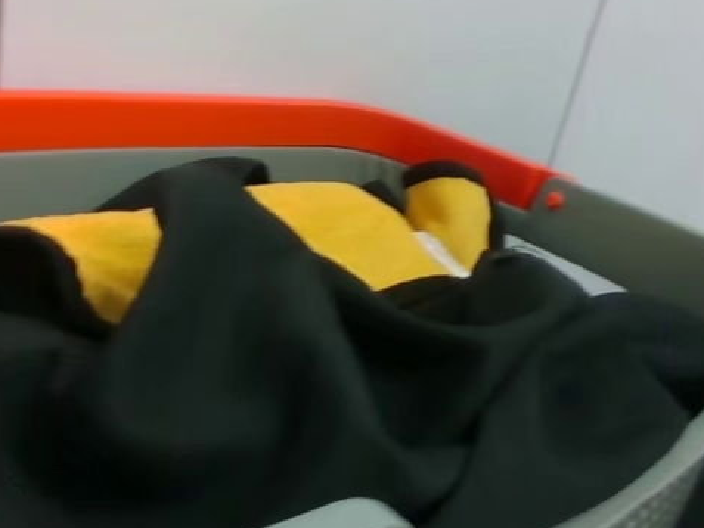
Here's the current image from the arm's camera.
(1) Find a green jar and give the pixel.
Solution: Not in view.
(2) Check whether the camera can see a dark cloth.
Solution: Yes.
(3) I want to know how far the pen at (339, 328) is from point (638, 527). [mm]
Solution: Can't see any pen.
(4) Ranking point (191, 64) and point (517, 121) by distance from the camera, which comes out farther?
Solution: Point (517, 121).
